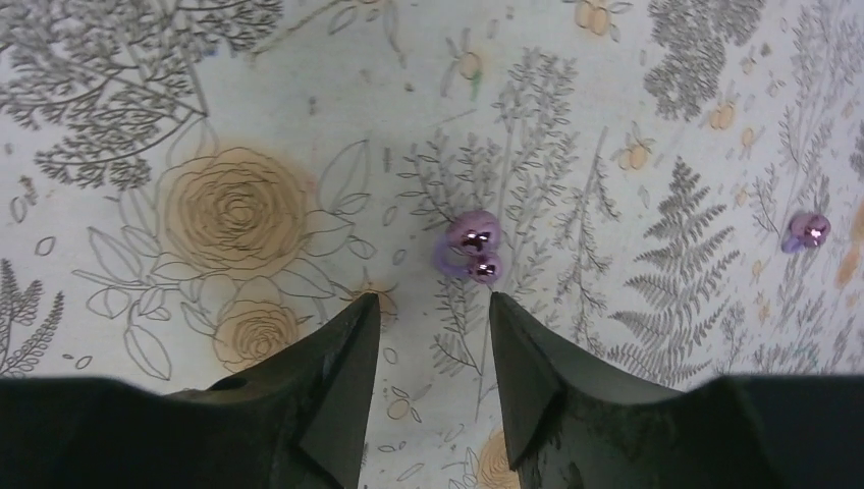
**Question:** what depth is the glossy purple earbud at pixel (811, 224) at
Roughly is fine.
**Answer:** 26 cm

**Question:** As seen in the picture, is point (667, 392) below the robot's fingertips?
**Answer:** yes

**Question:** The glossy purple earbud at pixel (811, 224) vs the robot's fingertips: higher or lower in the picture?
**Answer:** higher

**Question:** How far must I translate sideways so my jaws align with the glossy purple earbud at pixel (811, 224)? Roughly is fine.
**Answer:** right 23 cm

